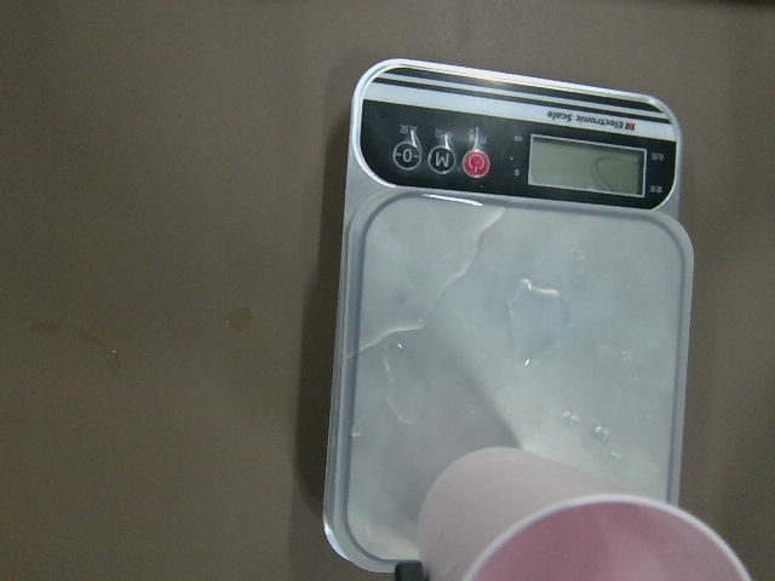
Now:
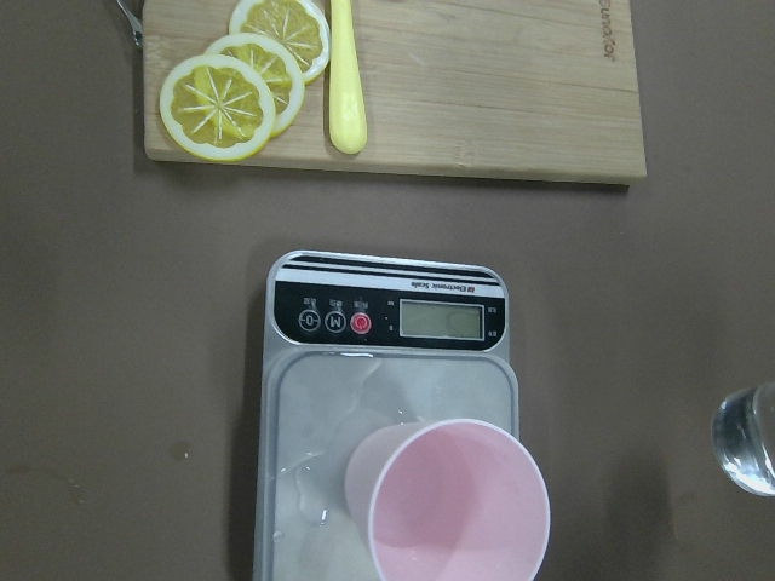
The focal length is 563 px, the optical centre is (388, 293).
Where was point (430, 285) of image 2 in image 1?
[573, 117]
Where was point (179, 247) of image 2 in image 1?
[239, 56]
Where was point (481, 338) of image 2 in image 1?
[640, 194]
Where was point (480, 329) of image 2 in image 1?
[639, 182]
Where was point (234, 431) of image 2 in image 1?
[307, 300]
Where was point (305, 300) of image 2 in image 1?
[403, 129]
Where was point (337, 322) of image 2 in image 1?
[444, 160]
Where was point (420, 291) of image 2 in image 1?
[560, 124]
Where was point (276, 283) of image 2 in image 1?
[365, 103]
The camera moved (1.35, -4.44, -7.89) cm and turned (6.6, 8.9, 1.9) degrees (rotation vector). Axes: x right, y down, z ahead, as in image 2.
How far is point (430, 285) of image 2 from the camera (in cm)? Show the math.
Same point in image 1: (573, 117)
Lens distortion: small
With the camera's turn undone = (573, 117) rotated by (-6.6, -8.9, -1.9) degrees = (472, 187)
Disparity in y = 187 - 285 = -98 px
Pixels from centre = 187 - 293 = -106 px
Depth = (focal length × move down - pixels from centre × move ahead) / disparity = (563 × (-4.44) - (-106) × (-7.89)) / (-98) = (-2499.72 - 836.34) / (-98) = -3336.06 / (-98) = 34.0 cm
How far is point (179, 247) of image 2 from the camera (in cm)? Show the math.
Same point in image 1: (239, 56)
Lens distortion: small
With the camera's turn undone = (239, 56) rotated by (-6.6, -8.9, -1.9) degrees = (142, 125)
Disparity in y = 125 - 247 = -122 px
Pixels from centre = 125 - 293 = -168 px
Depth = (focal length × move down - pixels from centre × move ahead) / disparity = (563 × (-4.44) - (-168) × (-7.89)) / (-122) = (-2499.72 - 1325.52) / (-122) = -3825.24 / (-122) = 31.4 cm
